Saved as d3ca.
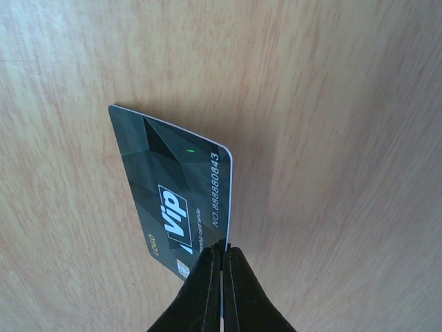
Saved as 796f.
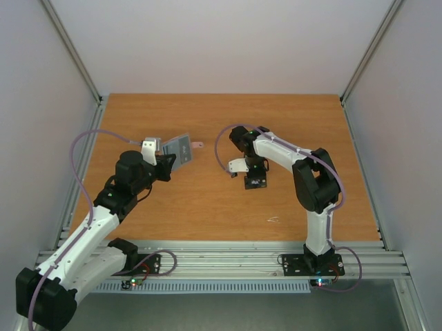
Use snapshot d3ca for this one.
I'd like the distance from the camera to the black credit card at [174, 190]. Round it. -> 10 cm
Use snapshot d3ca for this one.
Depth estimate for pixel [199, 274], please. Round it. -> 7 cm
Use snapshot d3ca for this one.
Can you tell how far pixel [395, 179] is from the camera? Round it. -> 12 cm
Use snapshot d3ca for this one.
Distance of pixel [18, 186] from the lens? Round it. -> 11 cm
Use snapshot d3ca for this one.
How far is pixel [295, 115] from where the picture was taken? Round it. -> 10 cm
